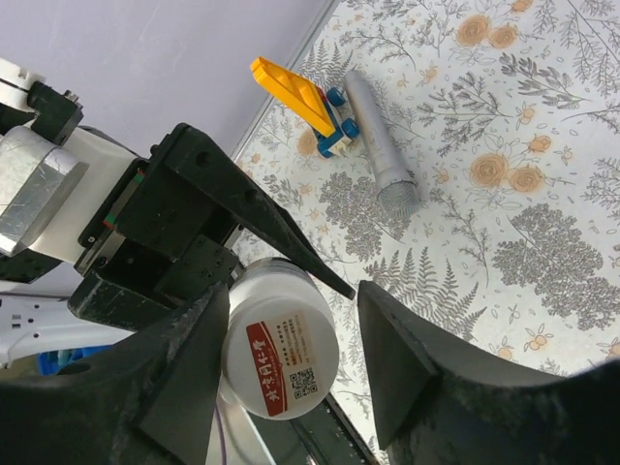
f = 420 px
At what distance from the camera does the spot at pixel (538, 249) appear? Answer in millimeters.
430
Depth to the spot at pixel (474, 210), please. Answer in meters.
0.478
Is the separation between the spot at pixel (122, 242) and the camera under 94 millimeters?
No
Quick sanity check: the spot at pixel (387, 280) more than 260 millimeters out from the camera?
Yes
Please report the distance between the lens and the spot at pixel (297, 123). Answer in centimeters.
68.1
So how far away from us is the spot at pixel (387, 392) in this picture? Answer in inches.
3.8
